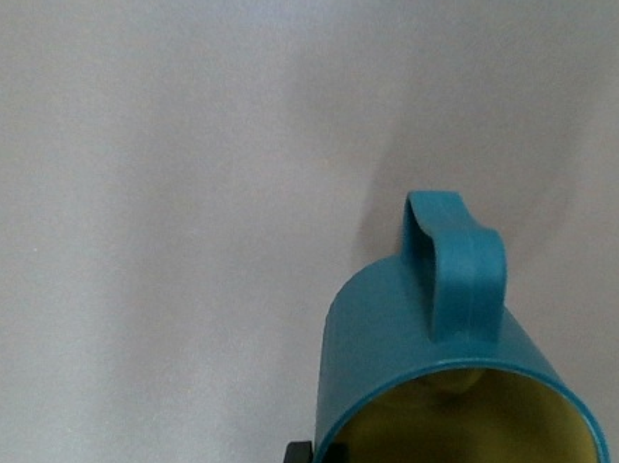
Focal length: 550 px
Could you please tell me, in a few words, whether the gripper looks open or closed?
Nearly closed, tips close together
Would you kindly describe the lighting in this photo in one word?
Dim
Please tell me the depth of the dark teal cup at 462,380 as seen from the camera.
8.4 inches.
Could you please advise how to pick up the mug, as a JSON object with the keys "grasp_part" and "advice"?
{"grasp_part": "handle", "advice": "Grip the handle gently and lift slowly, keeping the mug steady."}
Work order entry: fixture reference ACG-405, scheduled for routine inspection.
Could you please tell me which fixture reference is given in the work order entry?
The fixture reference is ACG-405.
